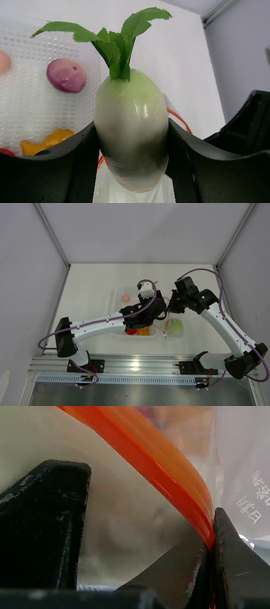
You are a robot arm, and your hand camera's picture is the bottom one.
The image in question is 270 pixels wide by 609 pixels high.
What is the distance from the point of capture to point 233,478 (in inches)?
13.33

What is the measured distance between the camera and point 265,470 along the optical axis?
1.082 feet

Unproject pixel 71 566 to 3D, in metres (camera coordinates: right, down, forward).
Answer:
(-0.018, 0.016, 0.117)

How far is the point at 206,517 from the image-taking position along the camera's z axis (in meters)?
0.121

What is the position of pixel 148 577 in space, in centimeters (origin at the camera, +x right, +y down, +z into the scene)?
(0.3, 1.4, 8.6)

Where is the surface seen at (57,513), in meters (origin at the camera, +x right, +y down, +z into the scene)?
(-0.020, 0.001, 0.111)

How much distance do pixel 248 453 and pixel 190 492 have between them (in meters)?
0.229

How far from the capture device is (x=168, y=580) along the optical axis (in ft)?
0.269

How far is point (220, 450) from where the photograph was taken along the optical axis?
0.339m

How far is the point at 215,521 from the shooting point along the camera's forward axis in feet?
0.408

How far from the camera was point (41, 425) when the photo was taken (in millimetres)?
128

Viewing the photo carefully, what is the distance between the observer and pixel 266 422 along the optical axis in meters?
0.316

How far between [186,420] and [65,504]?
0.256 m

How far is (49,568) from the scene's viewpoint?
0.113 metres
